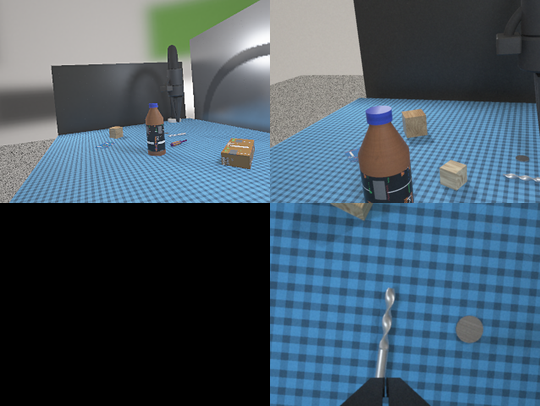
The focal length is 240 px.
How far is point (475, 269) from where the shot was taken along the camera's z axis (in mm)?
215

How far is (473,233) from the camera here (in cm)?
21.3

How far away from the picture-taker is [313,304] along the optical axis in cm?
20.0

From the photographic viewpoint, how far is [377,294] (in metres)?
0.206

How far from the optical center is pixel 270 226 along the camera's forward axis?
0.634 ft

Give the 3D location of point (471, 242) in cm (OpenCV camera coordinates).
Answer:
(5.7, -5.3, 21.3)

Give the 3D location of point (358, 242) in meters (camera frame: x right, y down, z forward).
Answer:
(-0.040, -0.053, 0.202)

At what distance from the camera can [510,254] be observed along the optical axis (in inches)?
8.56

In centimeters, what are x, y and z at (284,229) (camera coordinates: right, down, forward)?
(-10.1, -6.3, 19.5)

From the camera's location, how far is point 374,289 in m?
0.206

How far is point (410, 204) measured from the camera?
206 mm

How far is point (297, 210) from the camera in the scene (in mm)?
195
